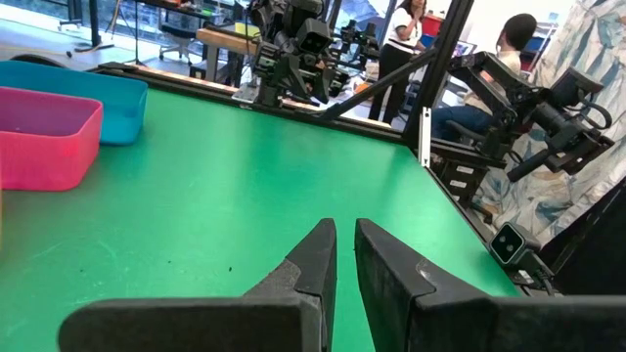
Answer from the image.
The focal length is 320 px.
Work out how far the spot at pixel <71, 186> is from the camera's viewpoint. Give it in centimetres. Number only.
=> 34.8
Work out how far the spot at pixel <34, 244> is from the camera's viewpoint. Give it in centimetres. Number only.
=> 26.7
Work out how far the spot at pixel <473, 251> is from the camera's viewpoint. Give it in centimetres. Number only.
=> 43.9
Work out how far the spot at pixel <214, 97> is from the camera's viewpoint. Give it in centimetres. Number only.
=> 73.6
